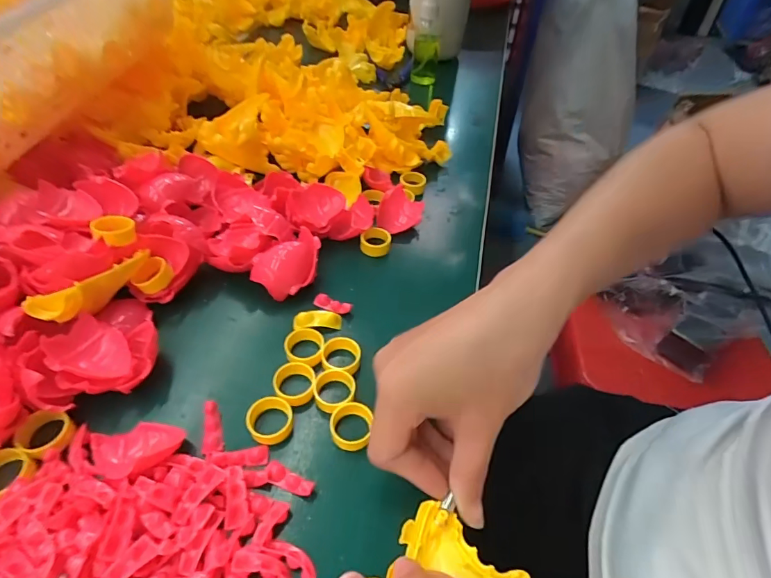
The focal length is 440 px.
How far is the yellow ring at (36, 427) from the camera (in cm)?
24.1
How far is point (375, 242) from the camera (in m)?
0.361
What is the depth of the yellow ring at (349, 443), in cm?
25.9
